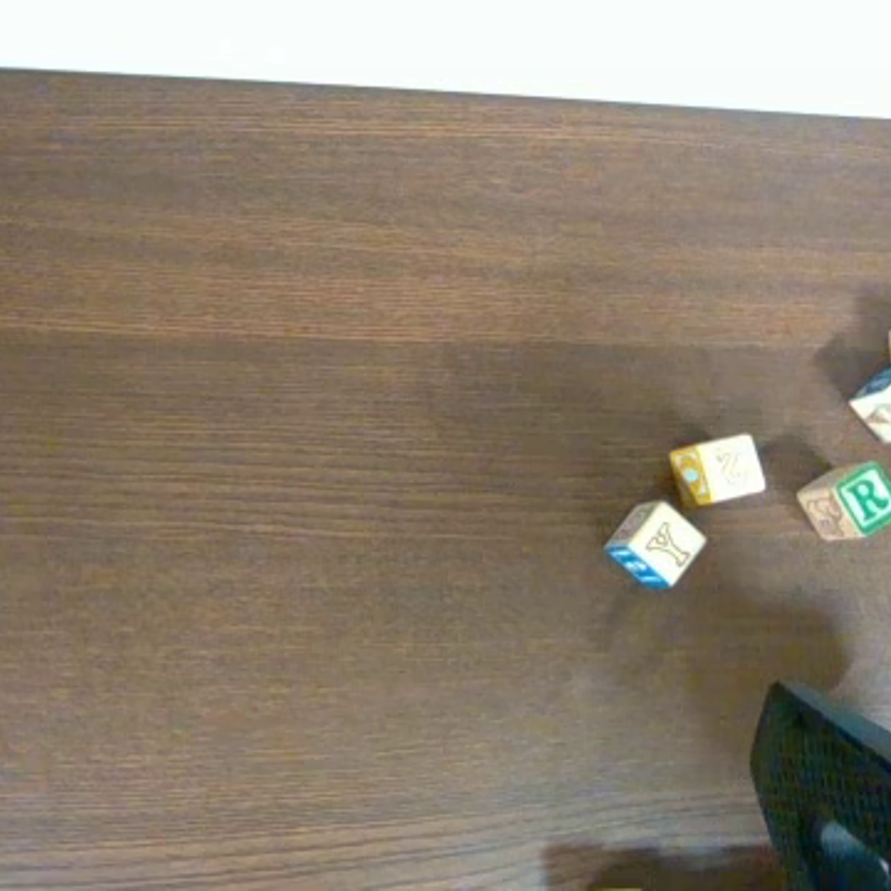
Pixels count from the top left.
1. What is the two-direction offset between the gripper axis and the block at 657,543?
You'd move 14 centimeters right and 14 centimeters down.
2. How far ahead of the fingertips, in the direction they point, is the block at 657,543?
Estimated 26 centimeters.
